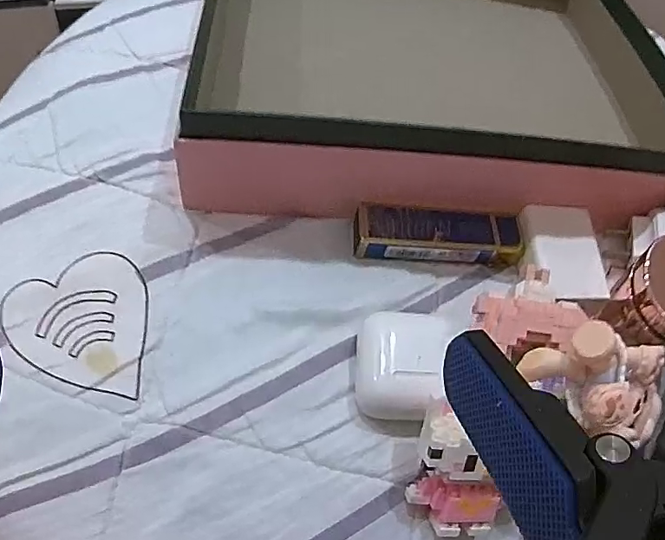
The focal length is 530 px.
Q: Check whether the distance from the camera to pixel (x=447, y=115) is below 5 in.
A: Nope.
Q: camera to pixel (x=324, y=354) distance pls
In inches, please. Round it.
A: 8 in, roughly.
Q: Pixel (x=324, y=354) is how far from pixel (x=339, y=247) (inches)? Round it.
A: About 2 in.
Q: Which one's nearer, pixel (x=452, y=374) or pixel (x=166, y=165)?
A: Pixel (x=452, y=374), it seems.
